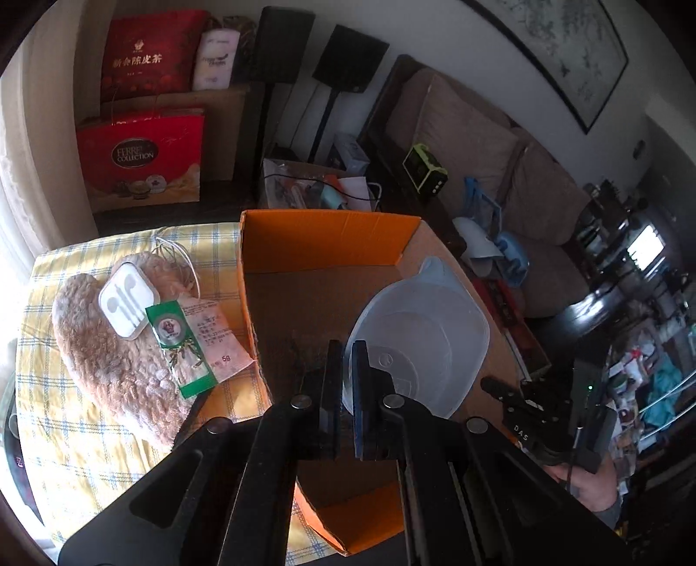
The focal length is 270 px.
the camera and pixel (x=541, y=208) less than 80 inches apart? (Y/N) Y
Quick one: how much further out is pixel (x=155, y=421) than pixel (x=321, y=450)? 3.6 inches
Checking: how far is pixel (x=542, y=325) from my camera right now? 64.6 inches
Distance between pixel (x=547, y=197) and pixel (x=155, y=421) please 72.3 inches
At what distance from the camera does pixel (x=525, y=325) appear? 34.5 inches
